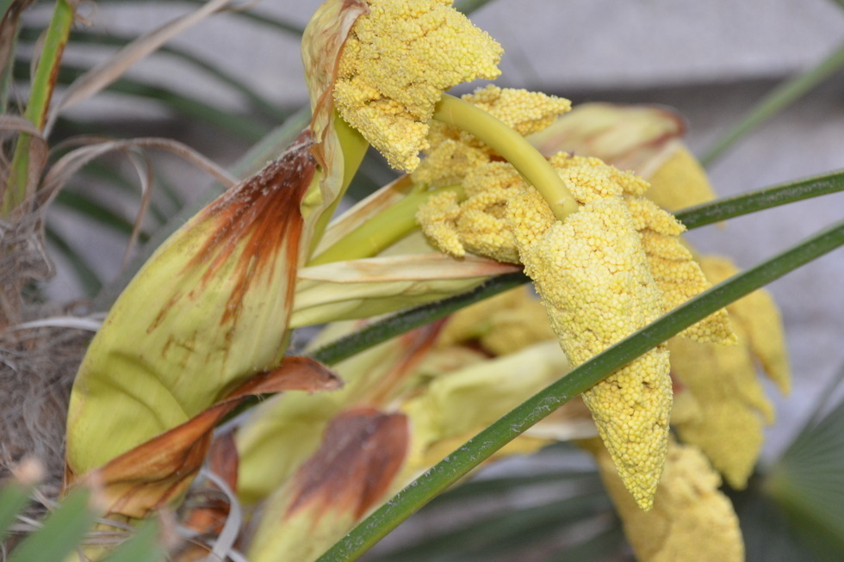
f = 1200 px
(1) What's the yellow palm flower cluster at (590, 283)'s width? Tell me briefly.
Solution: 0.071 metres
(2) Depth estimate for the yellow palm flower cluster at (590, 283), please. Tell me briefly.
Solution: 0.522 metres.
